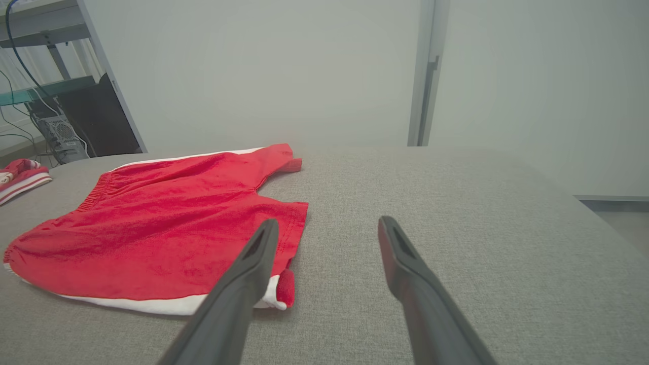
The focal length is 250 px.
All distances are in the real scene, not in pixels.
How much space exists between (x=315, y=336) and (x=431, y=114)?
0.749 metres

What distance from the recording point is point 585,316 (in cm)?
19.2

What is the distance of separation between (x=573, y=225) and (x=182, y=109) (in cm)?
100.5

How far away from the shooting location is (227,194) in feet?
1.067

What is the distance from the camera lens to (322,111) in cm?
78.3

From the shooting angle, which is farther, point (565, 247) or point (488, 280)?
point (565, 247)

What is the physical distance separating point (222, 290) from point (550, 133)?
1.012 metres

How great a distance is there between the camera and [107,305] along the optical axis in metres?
0.220

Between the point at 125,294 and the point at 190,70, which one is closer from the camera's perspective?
the point at 125,294

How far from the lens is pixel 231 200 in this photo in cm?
32.3

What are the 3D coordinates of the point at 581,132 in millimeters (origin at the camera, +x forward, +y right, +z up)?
(723, 783, 213)

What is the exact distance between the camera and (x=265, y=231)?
0.311 feet

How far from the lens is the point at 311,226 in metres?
0.289

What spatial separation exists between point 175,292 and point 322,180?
234 mm

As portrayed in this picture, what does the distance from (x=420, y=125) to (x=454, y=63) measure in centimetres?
18.2

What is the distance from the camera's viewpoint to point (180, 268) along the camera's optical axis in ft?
0.806

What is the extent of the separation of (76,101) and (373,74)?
1298 millimetres

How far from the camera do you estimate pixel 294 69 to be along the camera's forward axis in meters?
0.731

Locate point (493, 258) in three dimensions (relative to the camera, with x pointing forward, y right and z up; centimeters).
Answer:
(24.4, 16.9, -5.6)

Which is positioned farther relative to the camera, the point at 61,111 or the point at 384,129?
the point at 61,111

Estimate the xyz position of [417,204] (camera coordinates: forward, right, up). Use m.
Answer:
(0.319, 0.119, -0.002)

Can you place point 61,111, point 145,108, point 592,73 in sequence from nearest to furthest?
point 592,73 < point 145,108 < point 61,111

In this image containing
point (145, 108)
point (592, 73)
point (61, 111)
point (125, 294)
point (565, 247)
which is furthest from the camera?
point (61, 111)
